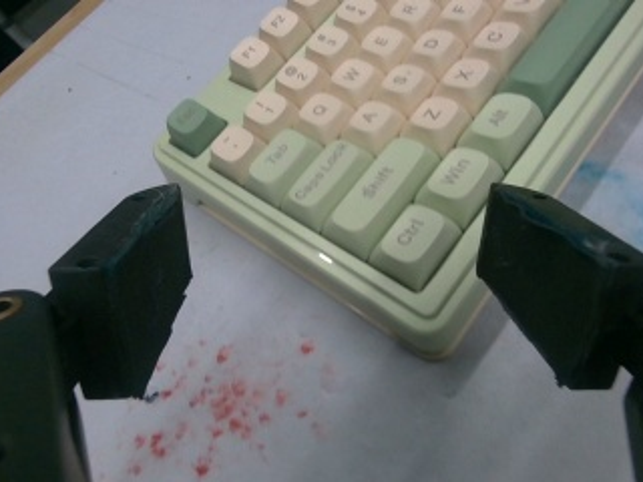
- Quick one: the spot at pixel [85, 278] or the spot at pixel [491, 55], which is farther out from the camera?
1: the spot at pixel [491, 55]
2: the spot at pixel [85, 278]
- 1
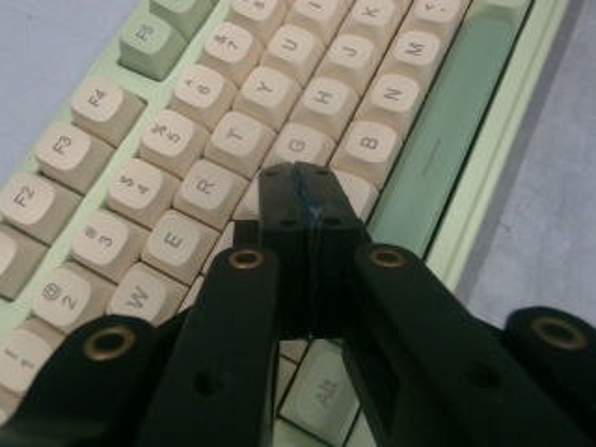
- Quick one: the spot at pixel [349, 362] or the spot at pixel [226, 144], which is farther out from the camera?
1: the spot at pixel [226, 144]
2: the spot at pixel [349, 362]
- 1
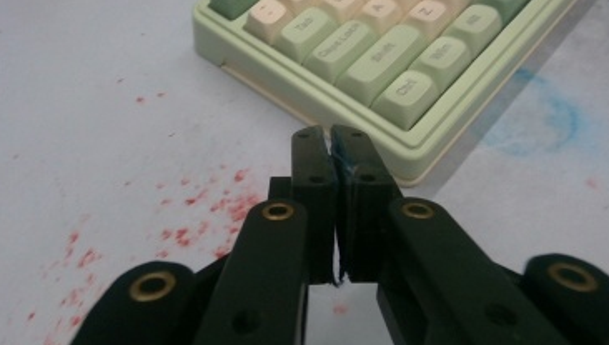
- Quick one: the spot at pixel [230, 52] or the spot at pixel [60, 50], which is farther out from the camera?
1: the spot at pixel [230, 52]
2: the spot at pixel [60, 50]
- 2
